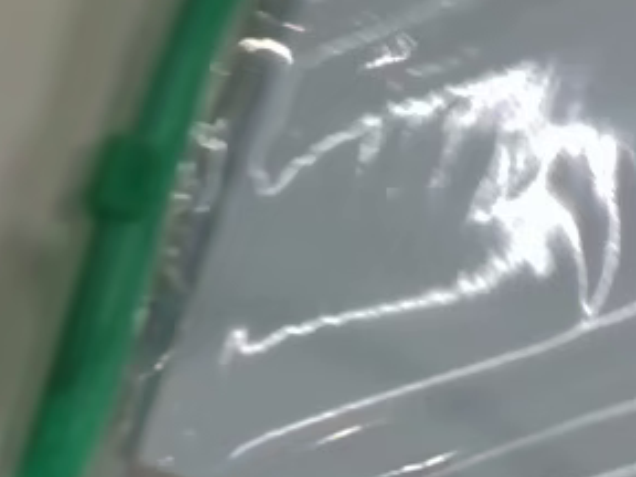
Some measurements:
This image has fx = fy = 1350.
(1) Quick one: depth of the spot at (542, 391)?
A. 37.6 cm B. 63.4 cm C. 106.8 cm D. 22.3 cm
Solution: D
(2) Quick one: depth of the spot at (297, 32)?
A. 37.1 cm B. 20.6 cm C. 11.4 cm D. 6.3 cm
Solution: B
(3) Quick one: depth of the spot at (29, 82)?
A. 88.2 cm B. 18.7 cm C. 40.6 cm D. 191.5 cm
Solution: B
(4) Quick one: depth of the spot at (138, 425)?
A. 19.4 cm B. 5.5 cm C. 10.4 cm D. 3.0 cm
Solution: A
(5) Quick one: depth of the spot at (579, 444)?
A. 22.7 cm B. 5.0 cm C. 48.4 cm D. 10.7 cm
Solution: A
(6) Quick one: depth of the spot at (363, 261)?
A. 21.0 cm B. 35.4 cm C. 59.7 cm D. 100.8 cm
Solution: A
